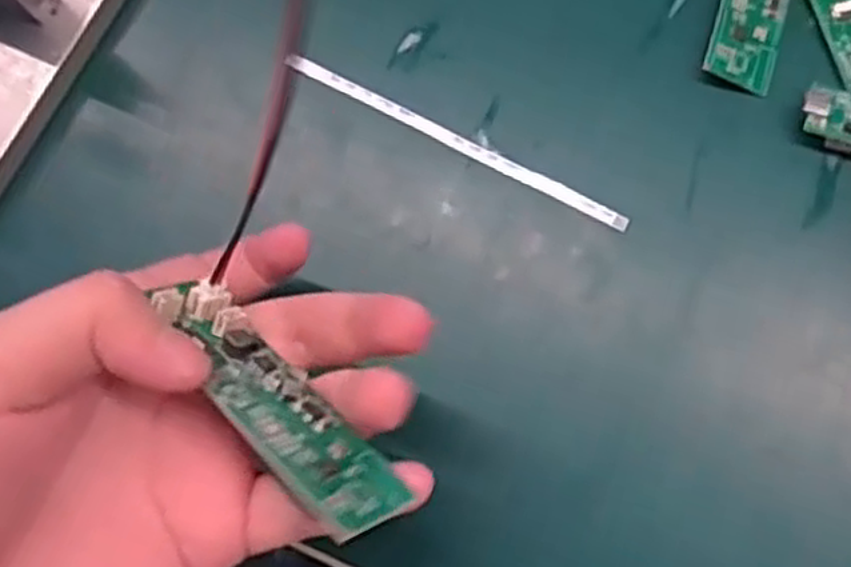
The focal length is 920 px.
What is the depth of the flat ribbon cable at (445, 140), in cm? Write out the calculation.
Edges: (291, 60), (628, 226)
True size ≈ 11.4 cm
Size in pixels = √((628 − 291)² + (226 − 60)²) = 376 px
Distance from the camera = focal length × true size / size in pixels = 920 × 11.4 / 376 = 27.9 cm
